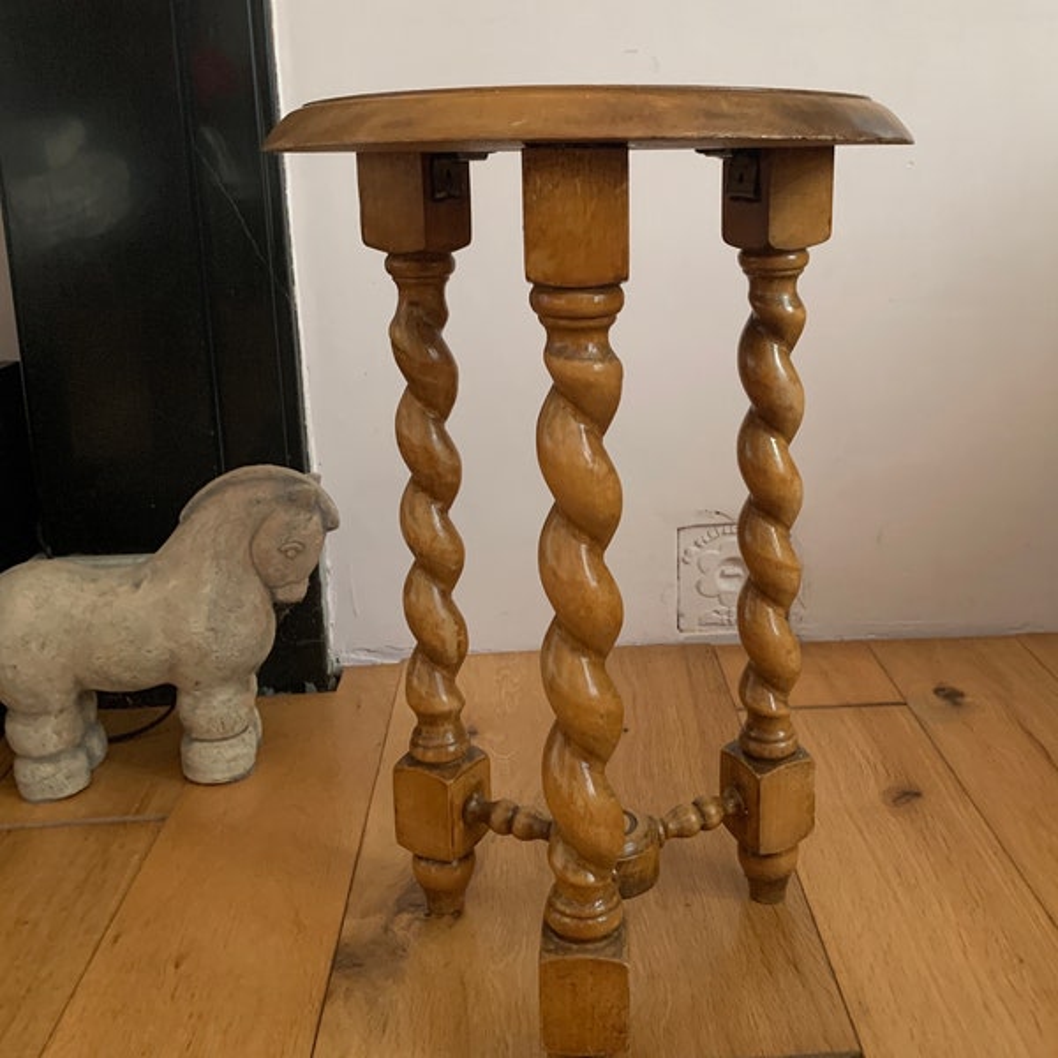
Input: depth of the spot at pixel <429, 607>
Report lengths in cm.
Output: roughly 106.6 cm
Input: how far away is the square block joint at <439, 804> from the camera in this shot
Report lengths in cm.
Output: roughly 107.3 cm
Input: distance the carved wood detail at <579, 609> and the wooden stool at <584, 482>
Report lengths in cm.
Output: roughly 6.0 cm
